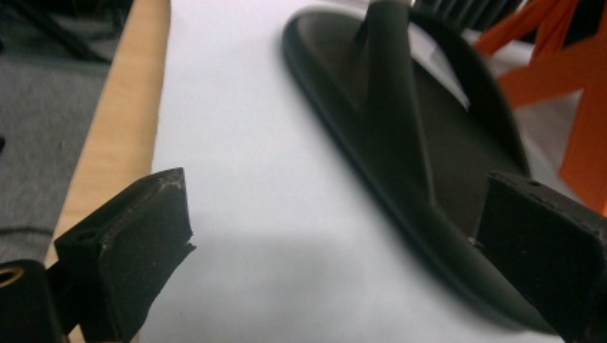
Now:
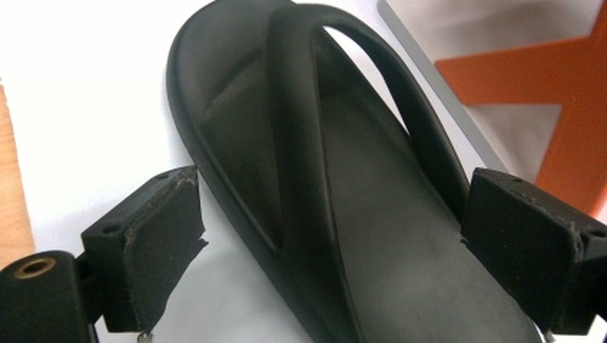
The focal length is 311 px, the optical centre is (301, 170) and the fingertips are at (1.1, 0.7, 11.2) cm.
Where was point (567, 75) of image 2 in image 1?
[585, 65]
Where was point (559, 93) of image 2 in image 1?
[579, 81]
